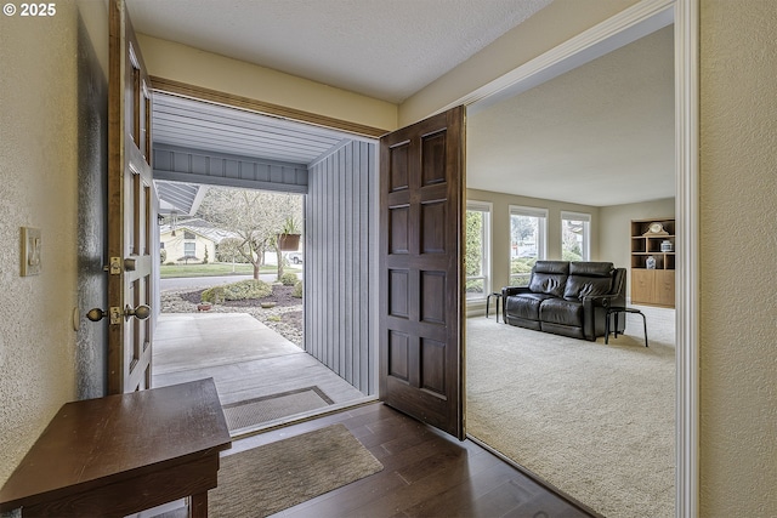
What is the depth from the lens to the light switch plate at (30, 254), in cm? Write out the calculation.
Opposite edges: (30, 227), (30, 276)
Physical size across the view ≈ 12.0 cm
Size in the image = 276 − 227 = 49 px
Focal length ≈ 360 px
Distance from the camera = focal length × physical size ÷ size in the image = 360 × 12.0 ÷ 49 = 88.2 cm
